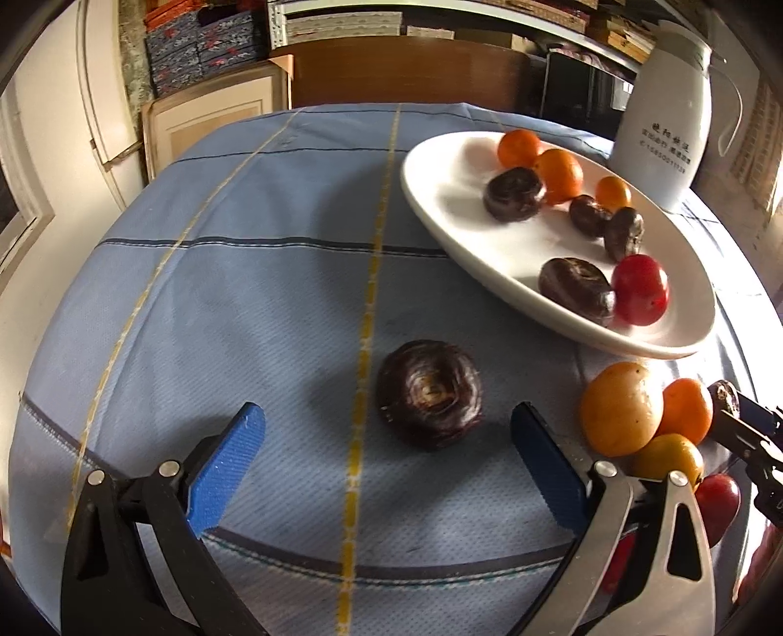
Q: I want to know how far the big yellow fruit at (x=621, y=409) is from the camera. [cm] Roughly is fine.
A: The big yellow fruit at (x=621, y=409) sits about 9 cm away.
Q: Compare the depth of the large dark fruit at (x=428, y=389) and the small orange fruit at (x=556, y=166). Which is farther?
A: The small orange fruit is the more distant one.
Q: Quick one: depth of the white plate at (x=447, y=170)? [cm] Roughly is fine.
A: Around 21 cm.
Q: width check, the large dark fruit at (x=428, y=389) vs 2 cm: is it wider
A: Yep
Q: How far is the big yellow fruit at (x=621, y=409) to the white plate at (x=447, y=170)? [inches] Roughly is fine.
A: Roughly 8 in in a straight line.
